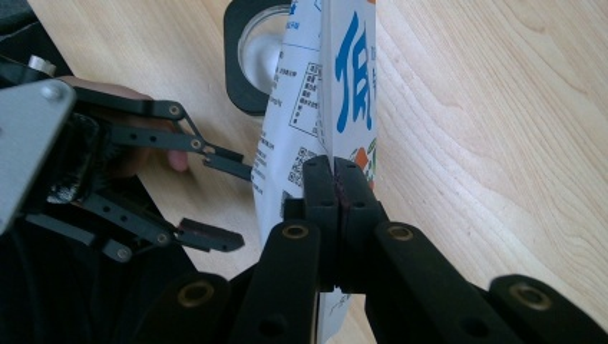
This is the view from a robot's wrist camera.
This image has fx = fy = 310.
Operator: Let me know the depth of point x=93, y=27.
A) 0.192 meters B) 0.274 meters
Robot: B
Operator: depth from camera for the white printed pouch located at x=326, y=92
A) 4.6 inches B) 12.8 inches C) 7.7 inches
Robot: A
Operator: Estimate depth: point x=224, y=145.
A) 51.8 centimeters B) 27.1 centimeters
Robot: B
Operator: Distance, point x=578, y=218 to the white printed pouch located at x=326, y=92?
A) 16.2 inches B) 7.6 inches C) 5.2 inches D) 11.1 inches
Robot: D
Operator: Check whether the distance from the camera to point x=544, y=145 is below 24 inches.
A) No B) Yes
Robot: B
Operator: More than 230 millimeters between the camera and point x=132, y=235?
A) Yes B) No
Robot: B
